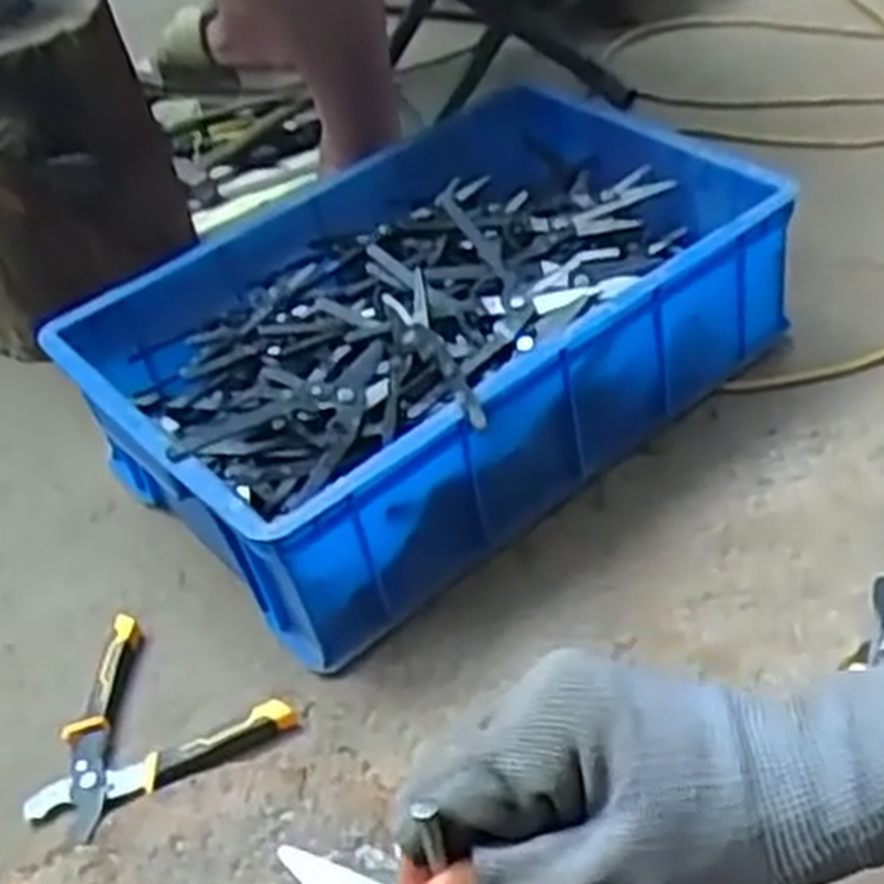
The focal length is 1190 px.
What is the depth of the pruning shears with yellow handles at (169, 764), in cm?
80.2
